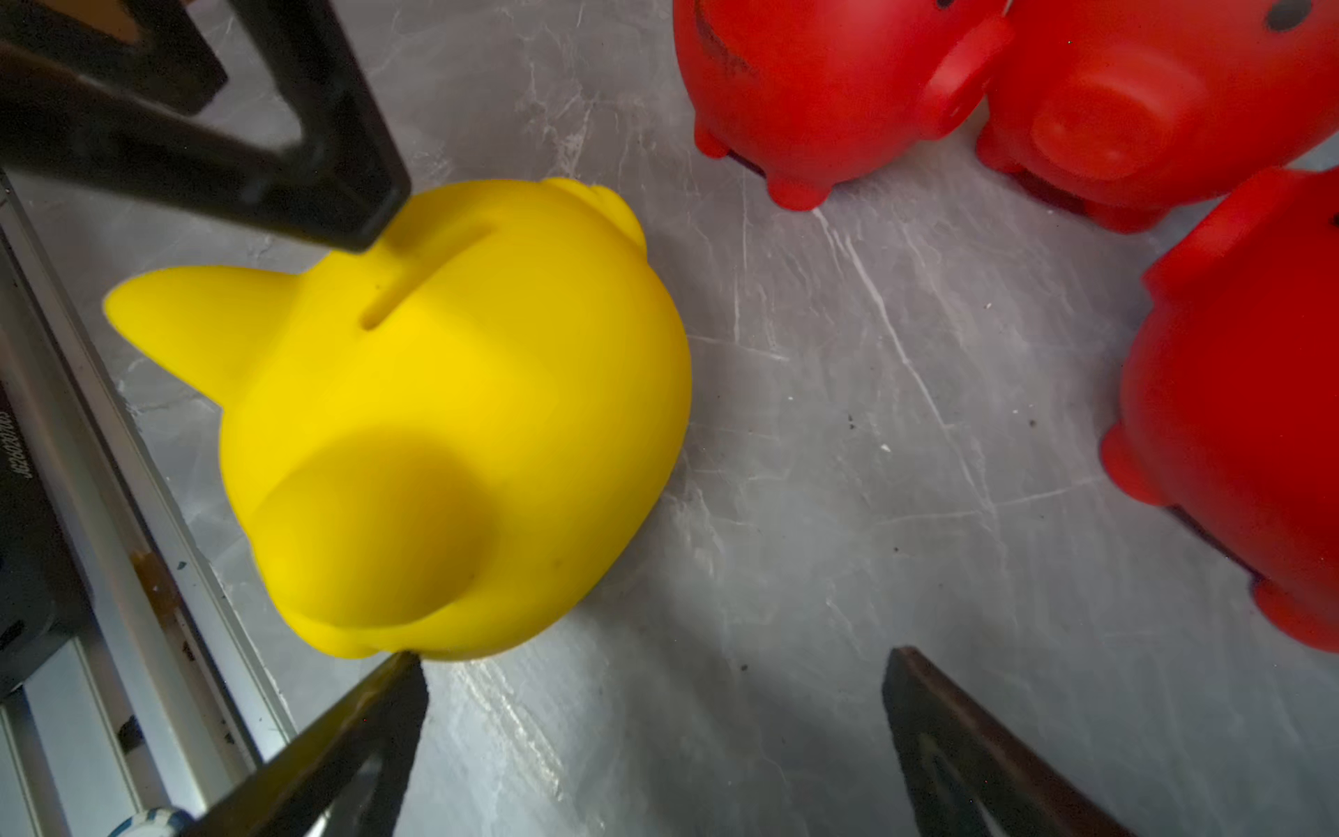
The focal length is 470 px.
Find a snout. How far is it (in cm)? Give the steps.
Position in the image: (1123, 109)
Edge pixels: (1073, 71), (1164, 157)
Apparent size = sqrt((1164 - 1073)^2 + (157 - 71)^2) = 125 px
Physical size ≈ 3.6 cm
Depth = focal length * physical size / apparent size = 470 * 3.6 / 125 = 13.5 cm
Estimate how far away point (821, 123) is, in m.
0.16
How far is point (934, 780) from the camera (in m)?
0.08
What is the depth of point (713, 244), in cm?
20.7
